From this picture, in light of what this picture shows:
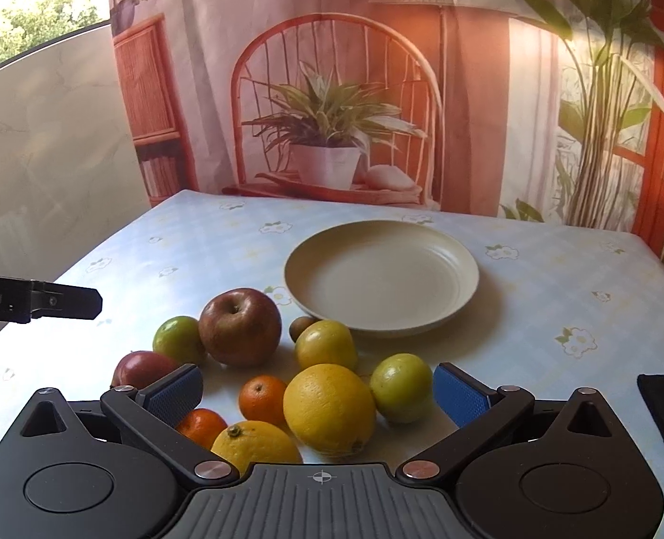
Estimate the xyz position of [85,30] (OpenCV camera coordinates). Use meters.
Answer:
(-0.701, -0.711, 0.660)

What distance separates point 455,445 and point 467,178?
59.3 centimetres

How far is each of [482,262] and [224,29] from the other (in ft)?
1.994

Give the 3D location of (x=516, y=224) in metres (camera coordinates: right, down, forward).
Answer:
(0.274, -0.069, 0.474)

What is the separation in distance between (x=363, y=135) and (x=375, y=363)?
441 millimetres

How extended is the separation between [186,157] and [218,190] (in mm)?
112

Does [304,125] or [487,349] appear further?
[304,125]

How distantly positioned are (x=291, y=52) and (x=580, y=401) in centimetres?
64.3

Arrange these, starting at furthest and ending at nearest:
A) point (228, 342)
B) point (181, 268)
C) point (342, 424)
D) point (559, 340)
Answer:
1. point (181, 268)
2. point (559, 340)
3. point (228, 342)
4. point (342, 424)

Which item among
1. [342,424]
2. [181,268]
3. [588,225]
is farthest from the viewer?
[588,225]

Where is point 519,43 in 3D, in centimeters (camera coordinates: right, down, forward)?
(29.5, -35.5, 41.3)

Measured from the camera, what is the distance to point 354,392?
0.200 m

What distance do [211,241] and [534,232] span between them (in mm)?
463

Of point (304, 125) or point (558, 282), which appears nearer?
point (558, 282)

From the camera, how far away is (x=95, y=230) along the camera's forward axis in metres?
0.963

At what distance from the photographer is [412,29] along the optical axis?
1.504 feet

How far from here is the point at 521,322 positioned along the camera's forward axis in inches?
11.87

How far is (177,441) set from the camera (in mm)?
62

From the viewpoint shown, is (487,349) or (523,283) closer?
(487,349)

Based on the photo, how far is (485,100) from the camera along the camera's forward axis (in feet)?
1.614

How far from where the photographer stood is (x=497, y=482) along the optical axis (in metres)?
0.049

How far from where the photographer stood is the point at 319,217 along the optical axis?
1.695 ft

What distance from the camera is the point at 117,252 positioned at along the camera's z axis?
1.578ft
